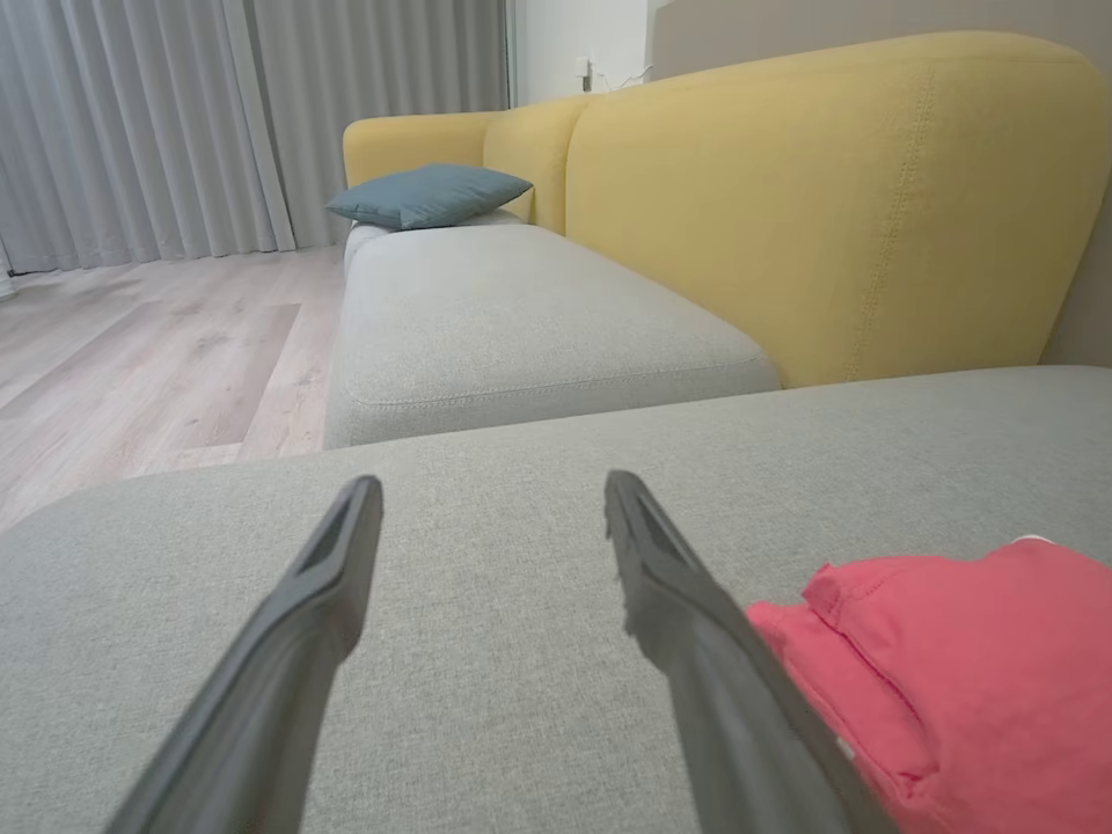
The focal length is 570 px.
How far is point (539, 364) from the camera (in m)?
0.663
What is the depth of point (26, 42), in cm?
281.5
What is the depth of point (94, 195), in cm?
320.1
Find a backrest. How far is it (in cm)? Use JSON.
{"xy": [847, 189], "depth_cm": 61.5}
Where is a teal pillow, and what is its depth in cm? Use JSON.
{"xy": [425, 198], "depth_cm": 160.3}
